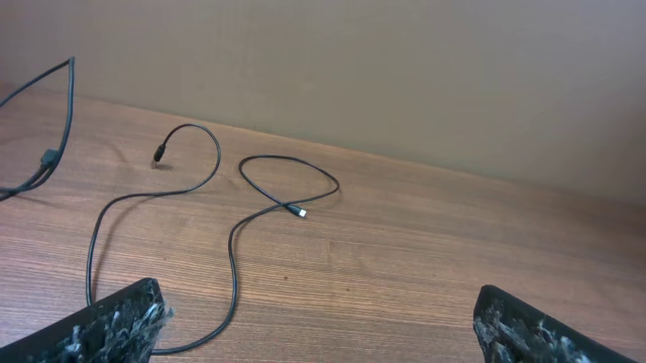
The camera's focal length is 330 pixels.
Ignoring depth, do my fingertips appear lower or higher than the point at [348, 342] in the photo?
higher
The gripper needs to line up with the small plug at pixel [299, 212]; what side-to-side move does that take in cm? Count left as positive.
3.1
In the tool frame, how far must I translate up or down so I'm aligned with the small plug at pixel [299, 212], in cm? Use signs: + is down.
14.8
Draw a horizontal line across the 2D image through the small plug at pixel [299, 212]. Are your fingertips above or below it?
below
